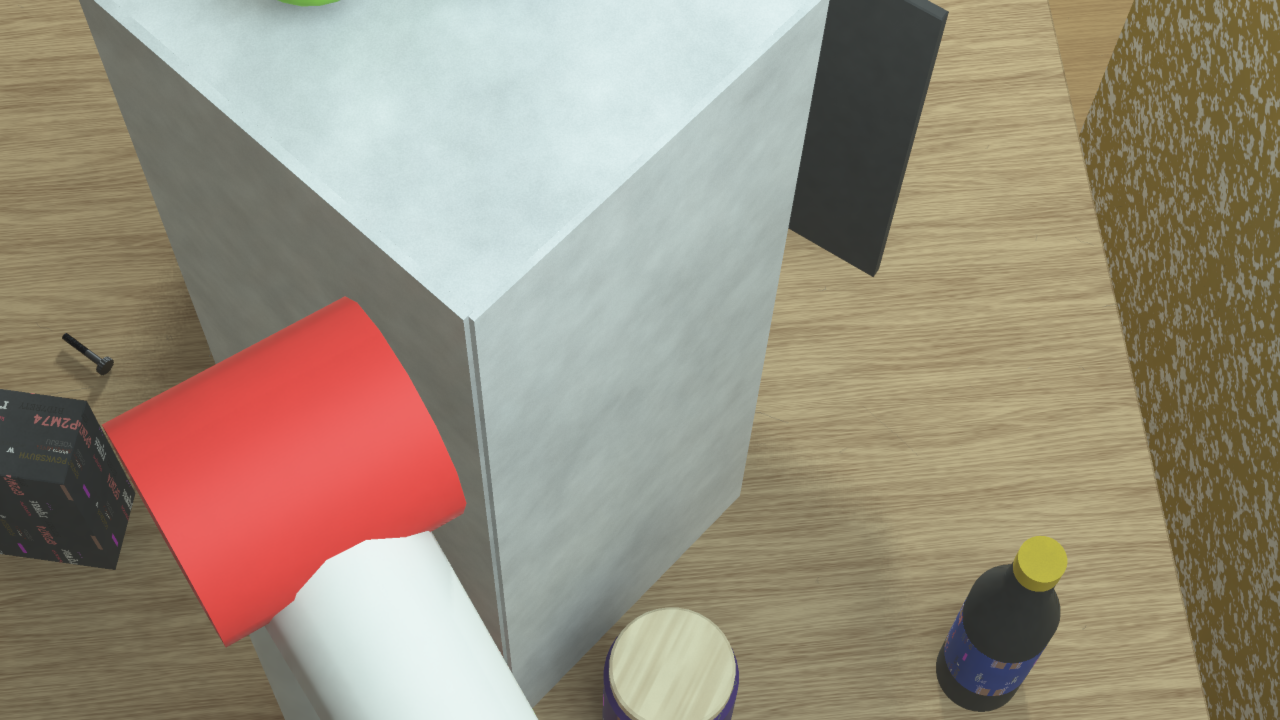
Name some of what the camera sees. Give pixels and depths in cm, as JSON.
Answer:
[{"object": "bolt", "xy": [100, 362], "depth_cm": 154.8}]

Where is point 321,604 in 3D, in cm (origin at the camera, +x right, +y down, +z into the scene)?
(-10.5, 8.1, 69.4)

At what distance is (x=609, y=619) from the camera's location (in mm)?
1464

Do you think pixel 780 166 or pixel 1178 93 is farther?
pixel 1178 93

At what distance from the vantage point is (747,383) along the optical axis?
1.326m

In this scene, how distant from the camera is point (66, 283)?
1.591m

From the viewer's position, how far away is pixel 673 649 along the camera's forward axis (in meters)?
1.333

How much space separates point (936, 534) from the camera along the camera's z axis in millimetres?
1521

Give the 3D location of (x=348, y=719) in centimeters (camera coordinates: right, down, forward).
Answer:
(-9.9, 12.2, 71.0)

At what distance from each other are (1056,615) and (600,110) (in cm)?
56.8

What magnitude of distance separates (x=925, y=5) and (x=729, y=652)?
1.385ft

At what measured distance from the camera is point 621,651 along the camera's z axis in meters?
1.331

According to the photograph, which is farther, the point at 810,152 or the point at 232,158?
the point at 810,152

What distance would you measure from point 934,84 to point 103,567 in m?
0.746

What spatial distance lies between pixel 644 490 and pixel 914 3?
33.8 centimetres

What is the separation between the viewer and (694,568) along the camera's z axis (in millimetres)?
1505

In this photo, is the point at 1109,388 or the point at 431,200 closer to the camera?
the point at 431,200

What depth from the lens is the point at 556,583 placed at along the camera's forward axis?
1.283m
